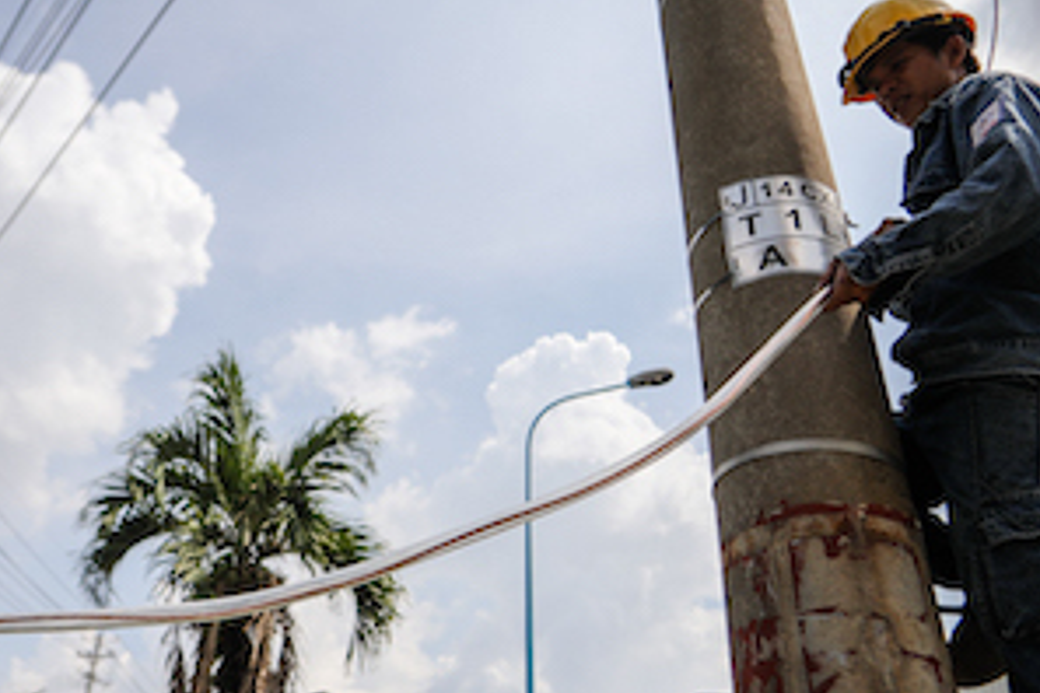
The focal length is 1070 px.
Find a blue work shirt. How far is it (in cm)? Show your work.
Position in the image: (1003, 243)
Edge pixels: (999, 75), (1003, 376)
Size in the image = √((1003 − 999)² + (376 − 75)²) = 301 px
Physical size ≈ 53.4 cm
Distance = focal length × physical size / size in the image = 1070 × 53.4 / 301 = 189.8 cm
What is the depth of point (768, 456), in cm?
175.6
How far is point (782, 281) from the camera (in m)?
1.914
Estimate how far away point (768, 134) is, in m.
2.004
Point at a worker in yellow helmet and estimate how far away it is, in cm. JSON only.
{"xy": [1010, 428], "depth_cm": 181.0}
